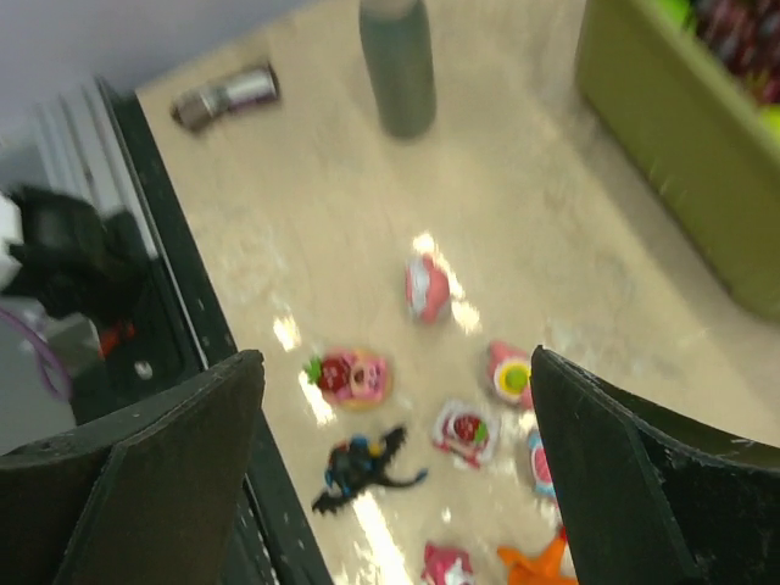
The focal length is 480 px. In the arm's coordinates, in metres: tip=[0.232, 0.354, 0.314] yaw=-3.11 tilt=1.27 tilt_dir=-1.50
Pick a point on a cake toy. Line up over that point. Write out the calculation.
Cake toy: at (427, 279)
Going straight down, the gripper lands at: (438, 441)
Error right in the image: about -0.003 m
Error up in the image: about 0.124 m
Image right, in the arm's axes = (cos(yaw), sin(yaw)) = (cos(-3.11), sin(-3.11)) = (-1.000, -0.032)
Image up, in the arm's axes = (-sin(yaw), cos(yaw)) = (0.032, -1.000)
Move = error right * image right + error up * image up = -0.003 * (-1.000, -0.032) + 0.124 * (0.032, -1.000) = (0.007, -0.124) m
New position = tip + move = (0.232, 0.354) + (0.007, -0.124) = (0.239, 0.230) m
Length of the move = sqrt(0.007^2 + (-0.124)^2) = 0.124 m
Already lined up (within 0.02 m)? 0.124 >= 0.02, so no
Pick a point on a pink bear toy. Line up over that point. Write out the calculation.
Pink bear toy: at (447, 563)
Going straight down, the gripper lands at: (438, 441)
Error right in the image: about 0.005 m
Error up in the image: about -0.085 m
Image right, in the arm's axes = (cos(yaw), sin(yaw)) = (cos(-3.11), sin(-3.11)) = (-1.000, -0.032)
Image up, in the arm's axes = (-sin(yaw), cos(yaw)) = (0.032, -1.000)
Move = error right * image right + error up * image up = 0.005 * (-1.000, -0.032) + (-0.085) * (0.032, -1.000) = (-0.008, 0.085) m
New position = tip + move = (0.232, 0.354) + (-0.008, 0.085) = (0.224, 0.439) m
Length of the move = sqrt((-0.008)^2 + 0.085^2) = 0.085 m
Already lined up (within 0.02 m)? 0.085 >= 0.02, so no
